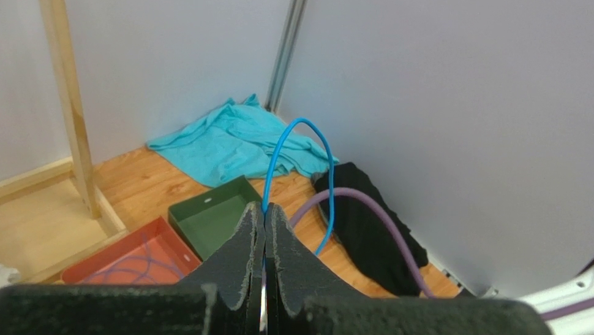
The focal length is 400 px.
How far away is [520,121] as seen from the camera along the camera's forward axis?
723 millimetres

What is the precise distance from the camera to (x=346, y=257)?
2.818 feet

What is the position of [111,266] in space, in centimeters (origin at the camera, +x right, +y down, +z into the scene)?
(-34.0, 18.1, 70.3)

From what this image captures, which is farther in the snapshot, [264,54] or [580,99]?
[264,54]

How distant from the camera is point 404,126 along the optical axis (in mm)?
895

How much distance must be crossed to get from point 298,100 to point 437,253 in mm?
526

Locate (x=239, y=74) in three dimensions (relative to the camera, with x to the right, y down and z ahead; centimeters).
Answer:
(-14.7, -23.6, 100.2)

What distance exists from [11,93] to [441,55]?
0.769 metres

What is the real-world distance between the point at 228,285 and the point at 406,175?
90.2cm

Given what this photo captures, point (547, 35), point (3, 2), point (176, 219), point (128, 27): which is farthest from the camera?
point (176, 219)

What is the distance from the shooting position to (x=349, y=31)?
2.968 feet

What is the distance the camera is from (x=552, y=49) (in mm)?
652

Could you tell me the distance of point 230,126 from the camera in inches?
39.96

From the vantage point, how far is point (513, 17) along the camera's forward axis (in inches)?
26.43

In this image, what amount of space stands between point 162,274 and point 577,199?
739 mm

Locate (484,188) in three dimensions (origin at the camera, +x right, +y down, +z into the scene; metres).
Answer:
(0.369, 0.041, 0.816)

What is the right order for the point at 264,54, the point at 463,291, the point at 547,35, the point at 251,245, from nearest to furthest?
the point at 251,245
the point at 547,35
the point at 463,291
the point at 264,54

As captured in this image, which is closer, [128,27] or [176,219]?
[128,27]

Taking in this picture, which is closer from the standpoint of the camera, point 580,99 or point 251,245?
point 251,245

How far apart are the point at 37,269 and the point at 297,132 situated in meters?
0.701

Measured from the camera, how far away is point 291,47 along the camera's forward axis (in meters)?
1.040

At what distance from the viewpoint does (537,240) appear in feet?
2.560

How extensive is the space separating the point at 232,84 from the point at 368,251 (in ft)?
1.718
